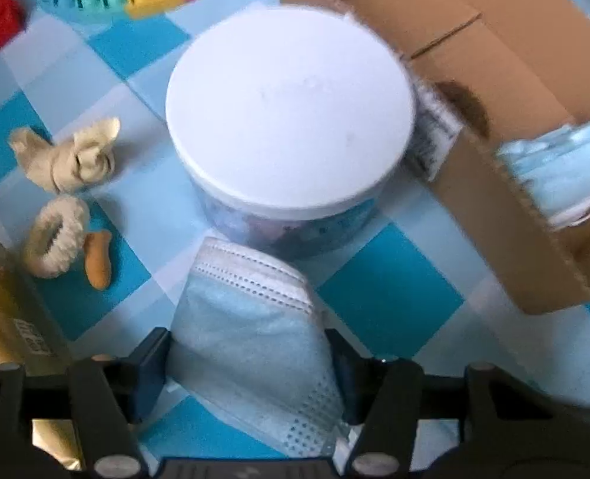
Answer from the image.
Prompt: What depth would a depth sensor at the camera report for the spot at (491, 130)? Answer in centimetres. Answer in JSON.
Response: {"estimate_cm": 23.2}

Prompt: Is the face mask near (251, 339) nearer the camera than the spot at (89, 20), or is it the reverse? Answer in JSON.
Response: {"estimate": "face mask near (251, 339)"}

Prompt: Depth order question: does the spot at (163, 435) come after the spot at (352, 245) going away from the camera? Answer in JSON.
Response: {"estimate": false}

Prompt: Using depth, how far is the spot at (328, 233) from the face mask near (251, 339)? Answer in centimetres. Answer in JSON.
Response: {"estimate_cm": 7.6}

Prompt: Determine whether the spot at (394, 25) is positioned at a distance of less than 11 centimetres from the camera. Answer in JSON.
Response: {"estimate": false}

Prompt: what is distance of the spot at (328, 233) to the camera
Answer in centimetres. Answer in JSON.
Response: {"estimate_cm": 18.7}

